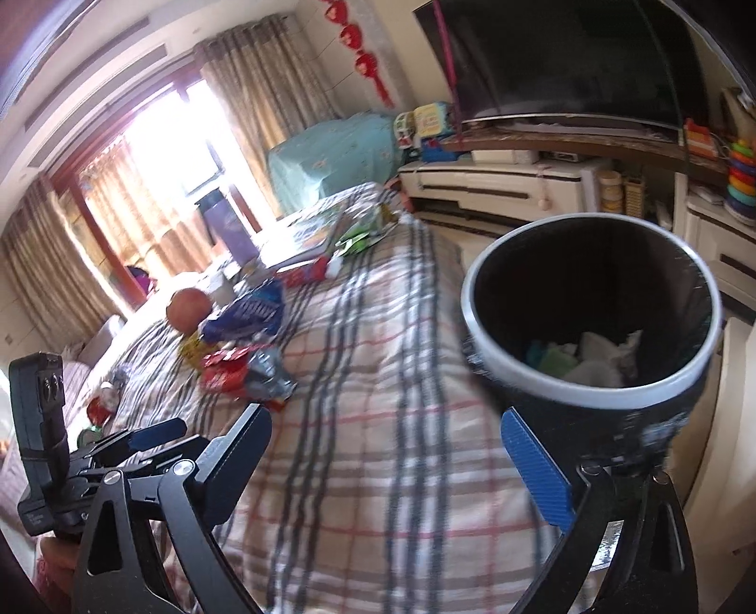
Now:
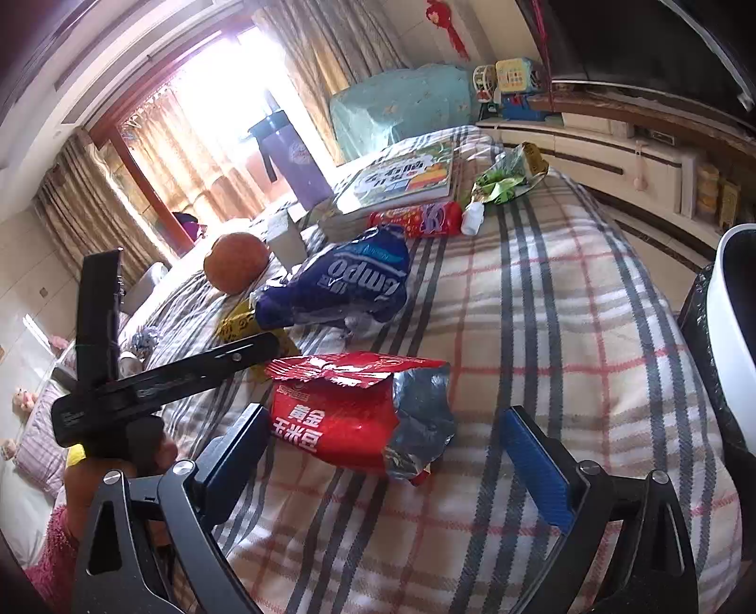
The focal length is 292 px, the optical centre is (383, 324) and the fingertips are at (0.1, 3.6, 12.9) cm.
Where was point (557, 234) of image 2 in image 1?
[379, 268]
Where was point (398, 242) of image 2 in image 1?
[277, 288]
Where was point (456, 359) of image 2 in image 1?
[304, 348]
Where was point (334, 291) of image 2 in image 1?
[243, 319]
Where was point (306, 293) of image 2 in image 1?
[228, 321]
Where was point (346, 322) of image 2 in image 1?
[254, 337]
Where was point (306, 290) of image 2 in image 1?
[227, 320]
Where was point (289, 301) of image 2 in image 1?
[219, 326]
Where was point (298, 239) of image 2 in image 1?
[230, 291]
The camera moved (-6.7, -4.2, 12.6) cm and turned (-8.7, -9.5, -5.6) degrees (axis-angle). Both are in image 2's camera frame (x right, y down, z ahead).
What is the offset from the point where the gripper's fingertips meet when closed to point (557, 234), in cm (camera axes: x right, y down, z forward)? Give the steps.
Same point in image 1: (379, 268)
Lens distortion: too large to triangulate
Estimated depth ≈ 17.0 cm
Right of the camera ≈ 12.1 cm
Down from the camera ≈ -6.3 cm
Offset = (right, down, depth) - fingertips = (12.1, -6.3, 17.0) - (0.1, 3.6, 12.9) = (12.0, -9.9, 4.1) cm
If I closed now, would that point be between the fingertips? no
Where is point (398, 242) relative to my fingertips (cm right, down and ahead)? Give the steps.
Same point in image 1: (277, 288)
Lens distortion: too large to triangulate
Estimated depth ≈ 16.8 cm
Right of the camera ≈ 0.9 cm
Down from the camera ≈ -4.9 cm
Offset = (right, down, depth) - fingertips = (0.9, -4.9, 16.8) - (0.1, 3.6, 12.9) = (0.8, -8.5, 3.9) cm
If I closed now, would that point be between the fingertips? no
